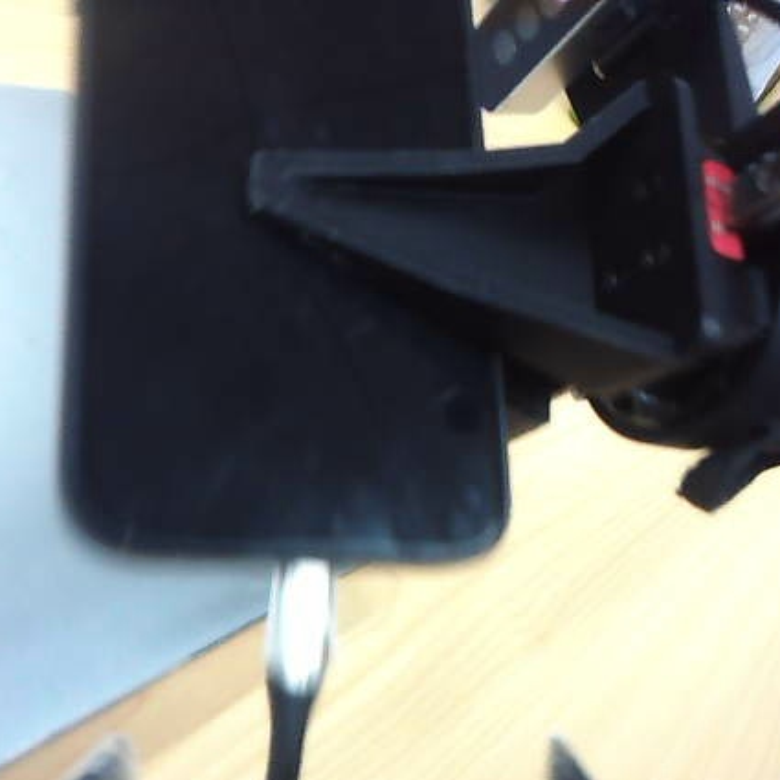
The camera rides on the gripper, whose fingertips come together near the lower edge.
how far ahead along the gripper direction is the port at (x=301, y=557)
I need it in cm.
About 4.4 centimetres.

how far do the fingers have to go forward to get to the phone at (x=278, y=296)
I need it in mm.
About 72 millimetres.

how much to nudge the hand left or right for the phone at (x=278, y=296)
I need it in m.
Left: 0.014 metres.

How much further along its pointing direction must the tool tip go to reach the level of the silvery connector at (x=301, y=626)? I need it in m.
About 0.039 metres.

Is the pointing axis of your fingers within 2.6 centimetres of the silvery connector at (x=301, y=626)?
Yes.

